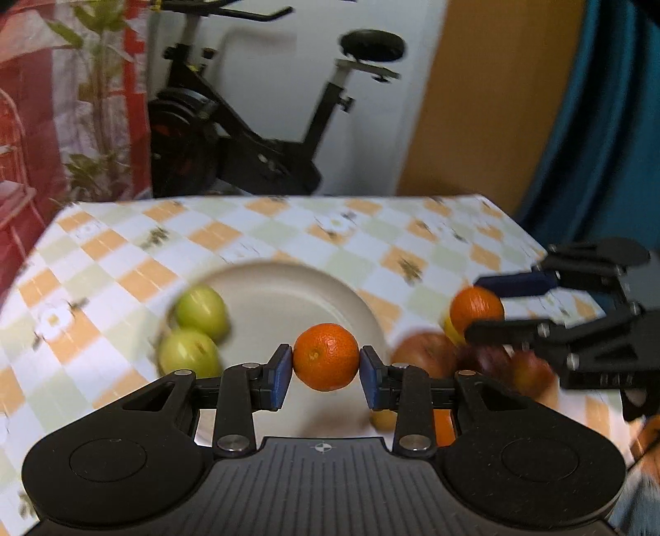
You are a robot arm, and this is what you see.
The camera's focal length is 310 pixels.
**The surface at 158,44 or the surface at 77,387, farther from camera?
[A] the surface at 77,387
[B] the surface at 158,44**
B

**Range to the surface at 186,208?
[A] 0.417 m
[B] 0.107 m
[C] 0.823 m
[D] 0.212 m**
A

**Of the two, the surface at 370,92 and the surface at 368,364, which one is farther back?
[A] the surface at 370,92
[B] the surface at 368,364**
A

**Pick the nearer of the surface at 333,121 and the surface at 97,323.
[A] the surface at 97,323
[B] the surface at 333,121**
A

